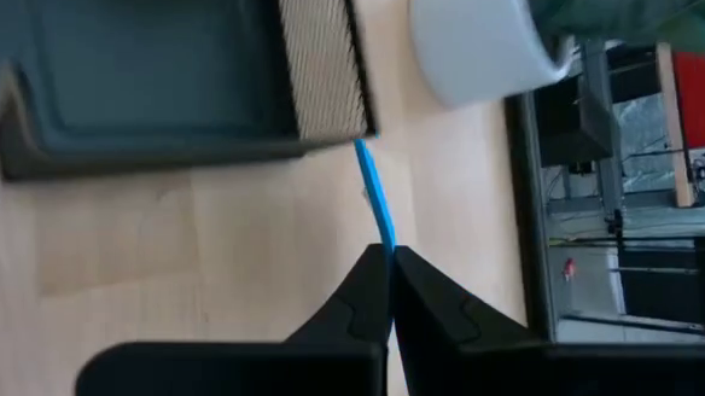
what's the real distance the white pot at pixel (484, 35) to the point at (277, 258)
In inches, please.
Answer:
roughly 6.8 inches
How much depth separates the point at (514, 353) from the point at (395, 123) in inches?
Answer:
roughly 8.7 inches
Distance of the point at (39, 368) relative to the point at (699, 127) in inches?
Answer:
roughly 100.7 inches
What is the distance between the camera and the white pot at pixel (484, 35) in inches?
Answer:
roughly 8.9 inches
